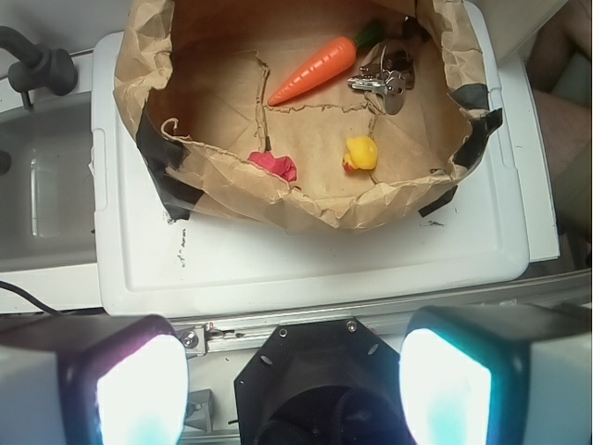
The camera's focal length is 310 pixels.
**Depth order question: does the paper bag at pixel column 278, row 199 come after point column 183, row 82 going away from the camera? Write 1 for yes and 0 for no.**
0

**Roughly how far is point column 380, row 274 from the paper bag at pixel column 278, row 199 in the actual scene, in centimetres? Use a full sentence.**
The real-world distance between point column 380, row 274 and the paper bag at pixel column 278, row 199 is approximately 16 centimetres.

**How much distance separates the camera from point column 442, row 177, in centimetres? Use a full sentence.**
The distance between the lens and point column 442, row 177 is 17 centimetres.

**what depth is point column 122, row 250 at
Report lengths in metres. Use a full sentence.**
Point column 122, row 250 lies at roughly 0.30 metres from the camera.

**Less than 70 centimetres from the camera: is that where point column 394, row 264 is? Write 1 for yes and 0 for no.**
1

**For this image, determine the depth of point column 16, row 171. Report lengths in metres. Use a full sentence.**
Seen from the camera, point column 16, row 171 lies at a depth of 0.32 metres.

